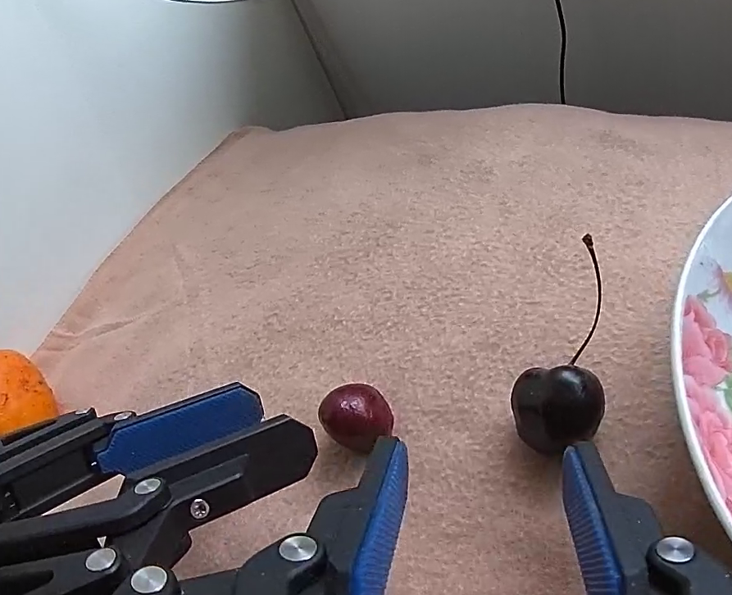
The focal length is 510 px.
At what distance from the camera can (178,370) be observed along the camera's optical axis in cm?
24.1

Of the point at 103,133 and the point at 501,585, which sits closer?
the point at 501,585

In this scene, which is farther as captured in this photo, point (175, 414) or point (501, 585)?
point (175, 414)

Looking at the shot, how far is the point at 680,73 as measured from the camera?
304 millimetres

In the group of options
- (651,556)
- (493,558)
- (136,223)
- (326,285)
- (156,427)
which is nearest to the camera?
(651,556)

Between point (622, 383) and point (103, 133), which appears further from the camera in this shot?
point (103, 133)

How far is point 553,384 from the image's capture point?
127 millimetres

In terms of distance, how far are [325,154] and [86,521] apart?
28.2cm

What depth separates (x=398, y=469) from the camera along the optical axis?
0.111 metres

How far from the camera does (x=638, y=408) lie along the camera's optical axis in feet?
0.432

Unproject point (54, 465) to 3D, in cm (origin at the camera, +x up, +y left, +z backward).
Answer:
(-5.0, 10.4, -13.4)

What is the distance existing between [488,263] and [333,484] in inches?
4.12

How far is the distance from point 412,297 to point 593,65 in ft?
0.924

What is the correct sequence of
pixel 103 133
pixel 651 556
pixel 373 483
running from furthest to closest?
pixel 103 133 > pixel 373 483 > pixel 651 556

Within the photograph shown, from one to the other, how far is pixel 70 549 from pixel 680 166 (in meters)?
0.257

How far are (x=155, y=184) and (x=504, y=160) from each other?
292 mm

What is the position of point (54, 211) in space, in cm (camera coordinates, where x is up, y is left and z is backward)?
(6.6, 23.9, -32.6)

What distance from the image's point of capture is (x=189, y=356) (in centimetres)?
24.4

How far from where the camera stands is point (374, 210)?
0.847ft

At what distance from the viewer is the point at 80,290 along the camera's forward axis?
1.156 ft

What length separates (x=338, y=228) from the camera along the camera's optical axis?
0.860ft

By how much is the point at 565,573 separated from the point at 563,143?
202mm

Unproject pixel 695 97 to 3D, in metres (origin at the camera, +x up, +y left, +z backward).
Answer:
(0.163, -0.245, -0.309)
